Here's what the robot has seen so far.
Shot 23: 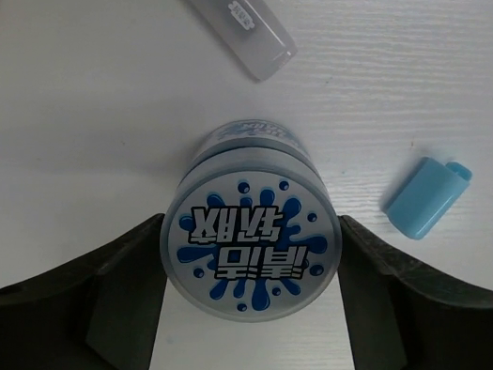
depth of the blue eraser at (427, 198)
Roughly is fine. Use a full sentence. The camera is separated from the blue eraser at (427, 198) by 18 cm.
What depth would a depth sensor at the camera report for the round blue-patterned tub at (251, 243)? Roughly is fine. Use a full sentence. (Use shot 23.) The round blue-patterned tub at (251, 243) appears at a camera distance of 13 cm.
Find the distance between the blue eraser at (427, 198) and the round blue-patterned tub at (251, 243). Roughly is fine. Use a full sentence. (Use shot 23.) The direct distance between the blue eraser at (427, 198) and the round blue-patterned tub at (251, 243) works out to 10 cm.
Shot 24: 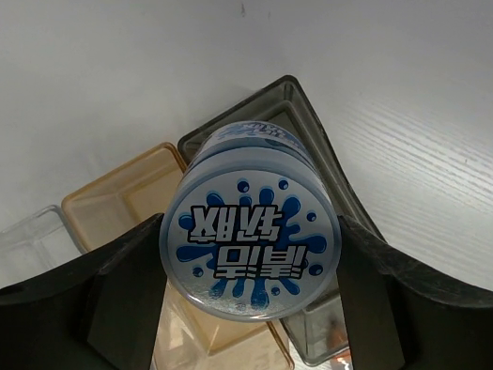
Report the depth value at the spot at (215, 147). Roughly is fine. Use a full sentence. The depth of the spot at (215, 147) is 13 cm.
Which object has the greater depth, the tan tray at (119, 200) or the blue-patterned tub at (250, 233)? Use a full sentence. Between the tan tray at (119, 200) and the blue-patterned tub at (250, 233), the one lying at greater depth is the tan tray.
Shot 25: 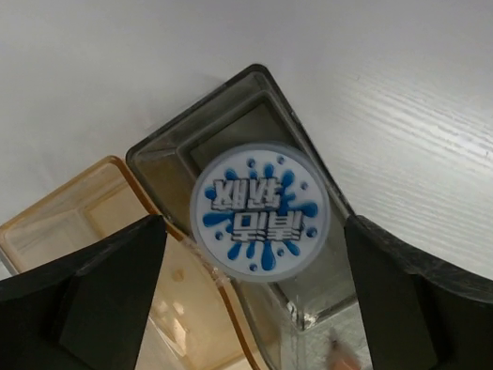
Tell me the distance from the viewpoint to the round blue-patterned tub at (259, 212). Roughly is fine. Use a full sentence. Measured from the camera, the round blue-patterned tub at (259, 212) is 16 cm away.
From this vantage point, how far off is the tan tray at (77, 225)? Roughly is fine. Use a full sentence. The range from the camera to the tan tray at (77, 225) is 24 cm.
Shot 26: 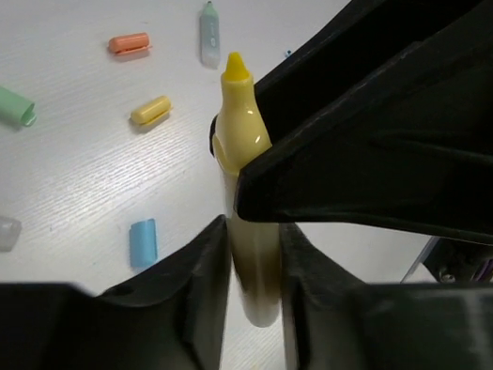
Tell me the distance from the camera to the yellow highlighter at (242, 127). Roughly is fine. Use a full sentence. The yellow highlighter at (242, 127) is at a depth of 9 cm.
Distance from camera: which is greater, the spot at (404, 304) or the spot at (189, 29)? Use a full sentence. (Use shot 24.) Comparing how far the spot at (404, 304) and the spot at (189, 29) are from the camera, the farther is the spot at (189, 29).
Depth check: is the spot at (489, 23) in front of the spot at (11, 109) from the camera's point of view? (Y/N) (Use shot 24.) Y
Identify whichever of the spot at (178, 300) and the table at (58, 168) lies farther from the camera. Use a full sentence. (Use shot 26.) Of the spot at (178, 300) and the table at (58, 168), the more remote from the camera is the table at (58, 168).
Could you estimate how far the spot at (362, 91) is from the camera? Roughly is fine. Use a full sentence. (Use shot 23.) Measured from the camera, the spot at (362, 91) is 17 cm away.
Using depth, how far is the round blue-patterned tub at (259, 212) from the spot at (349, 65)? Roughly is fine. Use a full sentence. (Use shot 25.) The Euclidean distance from the round blue-patterned tub at (259, 212) to the spot at (349, 65) measures 11 cm.
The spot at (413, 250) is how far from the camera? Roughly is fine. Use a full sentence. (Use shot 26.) The estimated depth of the spot at (413, 250) from the camera is 50 cm.
